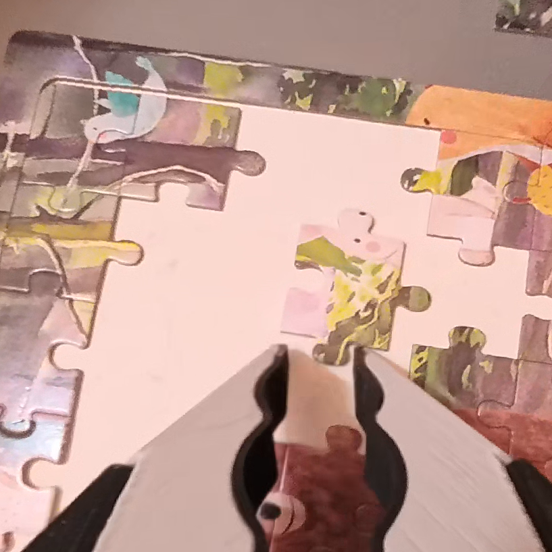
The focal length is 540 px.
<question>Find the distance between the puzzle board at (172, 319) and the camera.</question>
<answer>16.7cm</answer>
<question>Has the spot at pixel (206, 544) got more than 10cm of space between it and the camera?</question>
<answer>no</answer>
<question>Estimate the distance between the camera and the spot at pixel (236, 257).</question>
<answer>17.2cm</answer>
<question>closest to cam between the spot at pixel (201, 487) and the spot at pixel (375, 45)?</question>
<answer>the spot at pixel (201, 487)</answer>
